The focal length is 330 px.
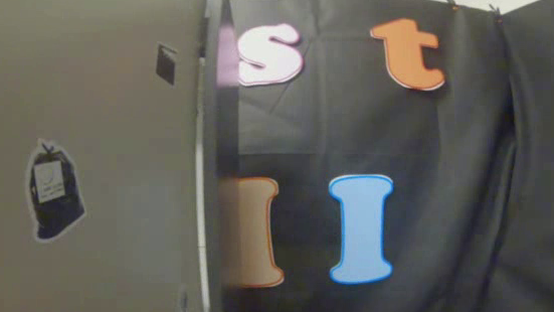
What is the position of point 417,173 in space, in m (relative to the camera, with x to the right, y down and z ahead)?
(0.335, 0.034, 0.743)

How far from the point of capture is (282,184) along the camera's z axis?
30.87 inches

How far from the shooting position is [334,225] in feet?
2.471

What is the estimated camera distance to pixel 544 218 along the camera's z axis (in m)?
0.569

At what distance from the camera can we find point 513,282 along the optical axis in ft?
2.017

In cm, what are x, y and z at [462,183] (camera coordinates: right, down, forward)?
(43.8, 5.1, 69.9)

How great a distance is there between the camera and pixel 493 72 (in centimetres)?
70.3

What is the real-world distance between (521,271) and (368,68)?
68.8 centimetres

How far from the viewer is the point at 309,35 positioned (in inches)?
32.60

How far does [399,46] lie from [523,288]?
76.2cm

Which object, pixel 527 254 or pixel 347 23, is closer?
pixel 527 254

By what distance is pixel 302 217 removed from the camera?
2.519 feet

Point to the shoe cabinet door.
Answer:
[36,166]

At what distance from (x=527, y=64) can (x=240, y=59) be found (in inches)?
29.30

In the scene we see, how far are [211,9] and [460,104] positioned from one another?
0.644 metres

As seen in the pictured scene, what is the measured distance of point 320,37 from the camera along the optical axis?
2.700 feet
